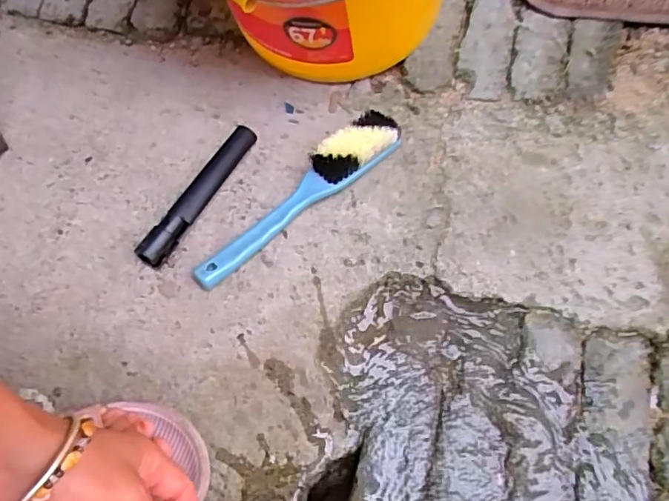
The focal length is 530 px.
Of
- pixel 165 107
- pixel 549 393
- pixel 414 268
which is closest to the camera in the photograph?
pixel 549 393

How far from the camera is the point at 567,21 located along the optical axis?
0.561m

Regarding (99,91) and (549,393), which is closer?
(549,393)

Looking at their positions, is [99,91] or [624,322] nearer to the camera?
[624,322]

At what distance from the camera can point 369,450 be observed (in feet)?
1.331

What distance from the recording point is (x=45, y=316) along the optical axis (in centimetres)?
44.8

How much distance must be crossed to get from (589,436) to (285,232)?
29.9cm

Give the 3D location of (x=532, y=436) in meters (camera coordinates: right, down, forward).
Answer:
(0.152, 0.143, 0.405)

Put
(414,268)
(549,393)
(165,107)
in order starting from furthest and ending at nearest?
(165,107) > (414,268) > (549,393)

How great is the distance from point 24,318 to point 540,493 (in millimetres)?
434

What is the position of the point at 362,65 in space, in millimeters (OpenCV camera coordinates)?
(28, -184, 527)

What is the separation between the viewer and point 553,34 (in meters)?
0.558

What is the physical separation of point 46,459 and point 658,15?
0.673m

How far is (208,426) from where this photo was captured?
0.407 meters

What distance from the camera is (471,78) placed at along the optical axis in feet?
1.783

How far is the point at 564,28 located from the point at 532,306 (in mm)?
315

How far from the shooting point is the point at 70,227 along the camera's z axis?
0.487m

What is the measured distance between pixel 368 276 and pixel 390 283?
0.067ft

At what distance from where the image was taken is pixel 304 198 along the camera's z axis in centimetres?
48.3

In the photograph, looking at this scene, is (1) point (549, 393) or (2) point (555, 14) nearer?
(1) point (549, 393)

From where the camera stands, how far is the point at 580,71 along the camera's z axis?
54.2 cm

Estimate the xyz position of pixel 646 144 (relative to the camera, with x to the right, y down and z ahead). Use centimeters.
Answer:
(30.2, -10.2, 51.2)

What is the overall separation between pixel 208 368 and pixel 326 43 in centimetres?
30.7
